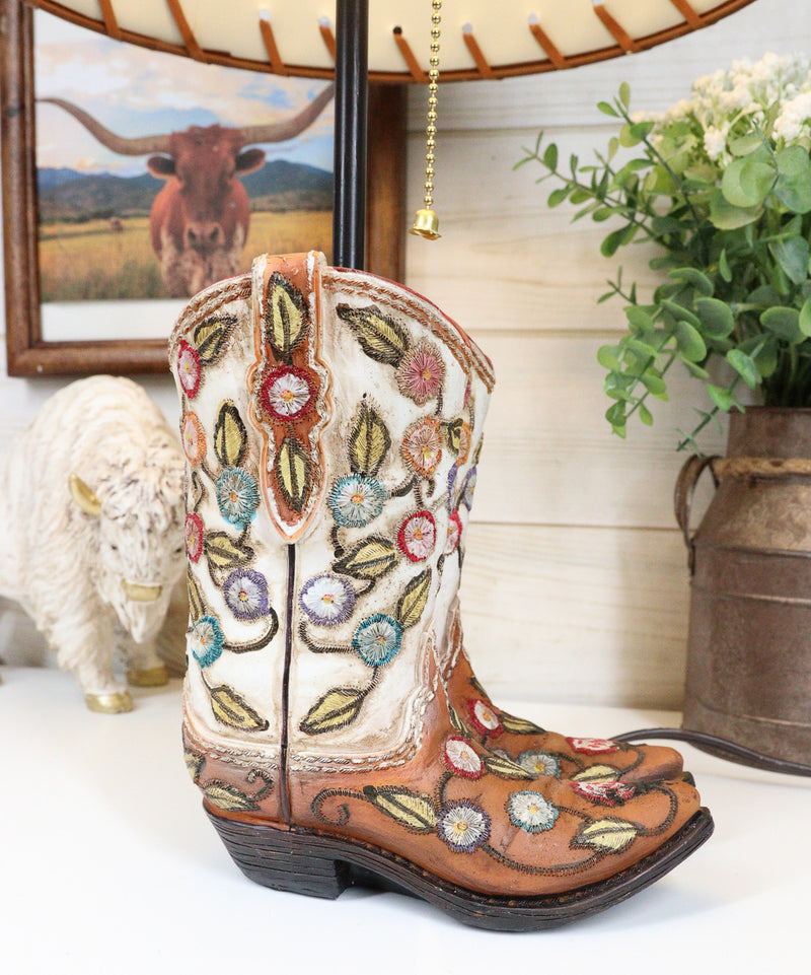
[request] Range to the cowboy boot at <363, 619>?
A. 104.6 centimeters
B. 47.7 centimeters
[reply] B
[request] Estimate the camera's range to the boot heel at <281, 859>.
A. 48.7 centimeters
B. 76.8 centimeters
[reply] A
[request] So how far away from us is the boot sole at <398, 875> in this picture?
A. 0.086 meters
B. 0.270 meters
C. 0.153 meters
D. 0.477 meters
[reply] D
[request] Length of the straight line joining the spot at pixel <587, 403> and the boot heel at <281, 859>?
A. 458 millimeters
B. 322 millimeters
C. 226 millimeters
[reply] B
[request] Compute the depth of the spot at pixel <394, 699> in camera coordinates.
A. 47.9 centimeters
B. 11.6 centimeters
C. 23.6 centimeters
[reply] A
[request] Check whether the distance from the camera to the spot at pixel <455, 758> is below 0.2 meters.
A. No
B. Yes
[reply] A
